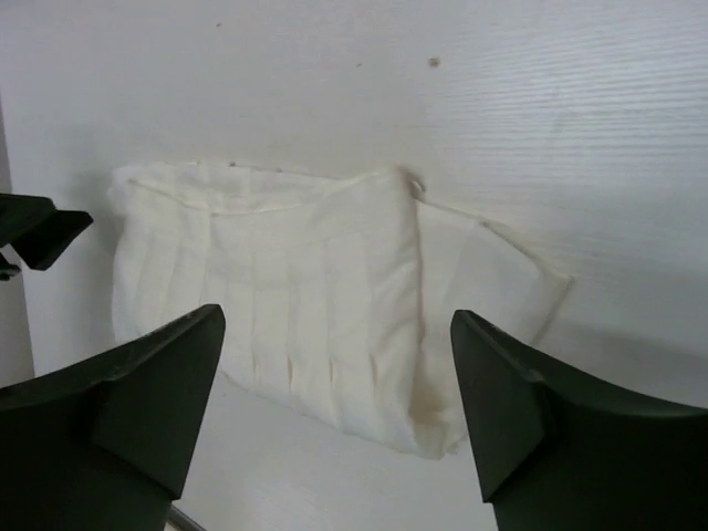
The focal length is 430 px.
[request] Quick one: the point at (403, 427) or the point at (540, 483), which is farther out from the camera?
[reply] Of the point at (540, 483) and the point at (403, 427), the one with the larger depth is the point at (403, 427).
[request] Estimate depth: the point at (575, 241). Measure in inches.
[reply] The range from the camera to the point at (575, 241) is 9.4 inches.
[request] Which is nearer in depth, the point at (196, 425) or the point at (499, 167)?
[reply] Of the two, the point at (196, 425) and the point at (499, 167), the one nearest the camera is the point at (196, 425).
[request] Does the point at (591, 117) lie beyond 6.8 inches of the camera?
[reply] yes
